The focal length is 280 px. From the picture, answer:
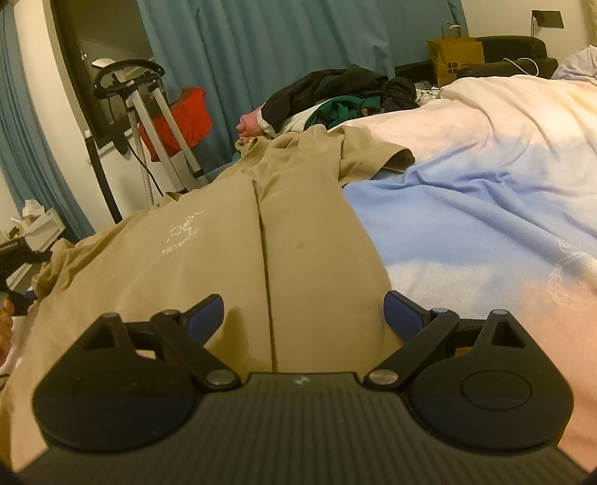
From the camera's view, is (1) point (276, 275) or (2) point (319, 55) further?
(2) point (319, 55)

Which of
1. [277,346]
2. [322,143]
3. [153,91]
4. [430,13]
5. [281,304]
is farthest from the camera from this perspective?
[430,13]

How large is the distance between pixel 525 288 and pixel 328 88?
3.051ft

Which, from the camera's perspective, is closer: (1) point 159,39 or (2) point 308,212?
(2) point 308,212

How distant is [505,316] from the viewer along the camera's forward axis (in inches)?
2.92

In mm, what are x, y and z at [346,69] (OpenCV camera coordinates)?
(160, -598, 890)

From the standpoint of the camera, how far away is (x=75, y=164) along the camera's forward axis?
1.205 meters

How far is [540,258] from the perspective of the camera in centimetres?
12.2

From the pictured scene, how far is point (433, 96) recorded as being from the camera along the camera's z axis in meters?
0.940

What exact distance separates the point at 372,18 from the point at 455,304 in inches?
56.76

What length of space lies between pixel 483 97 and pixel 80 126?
1.808m

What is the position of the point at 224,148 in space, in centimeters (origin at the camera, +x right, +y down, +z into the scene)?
(-37.1, -39.9, 124.7)

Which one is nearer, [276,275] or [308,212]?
[276,275]

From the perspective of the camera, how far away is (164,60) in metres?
0.978

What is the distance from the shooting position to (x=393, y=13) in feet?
3.507

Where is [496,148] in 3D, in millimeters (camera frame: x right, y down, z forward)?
(205, -89, 233)

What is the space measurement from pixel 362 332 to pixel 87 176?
1773 mm

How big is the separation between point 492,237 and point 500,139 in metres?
0.166

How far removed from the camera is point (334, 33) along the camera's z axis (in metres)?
1.099

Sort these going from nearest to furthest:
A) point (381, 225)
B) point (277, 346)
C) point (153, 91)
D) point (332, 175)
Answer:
point (277, 346) → point (381, 225) → point (332, 175) → point (153, 91)

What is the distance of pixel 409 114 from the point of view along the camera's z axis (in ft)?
1.139

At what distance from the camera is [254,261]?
0.200m

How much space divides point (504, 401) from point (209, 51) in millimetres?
1435
